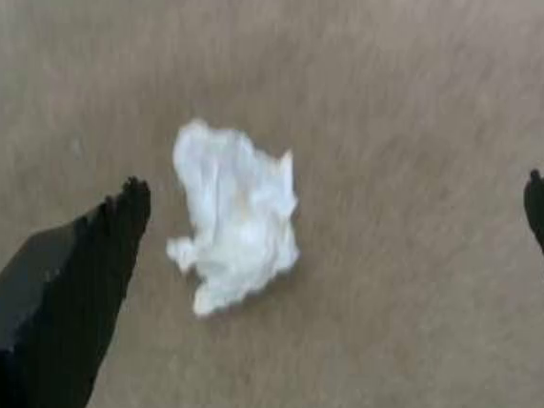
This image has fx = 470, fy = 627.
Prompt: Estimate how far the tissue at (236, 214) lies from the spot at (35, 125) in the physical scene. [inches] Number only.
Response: 8.1

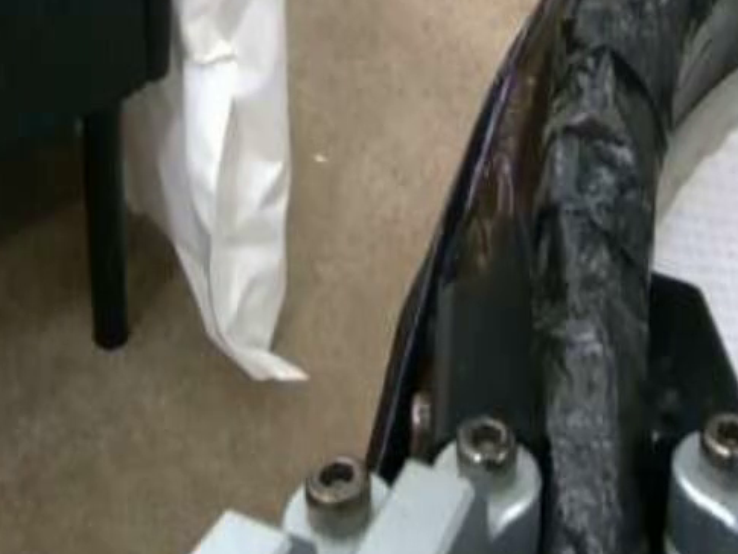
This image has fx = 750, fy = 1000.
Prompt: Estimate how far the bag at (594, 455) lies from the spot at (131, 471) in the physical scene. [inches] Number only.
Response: 20.9

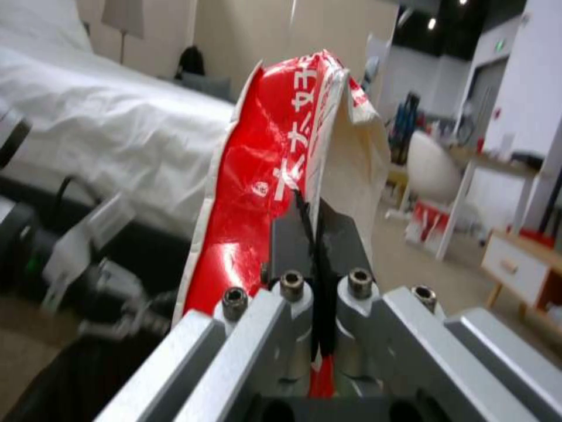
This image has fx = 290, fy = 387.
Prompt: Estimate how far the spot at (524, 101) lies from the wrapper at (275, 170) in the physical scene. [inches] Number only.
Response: 190.9

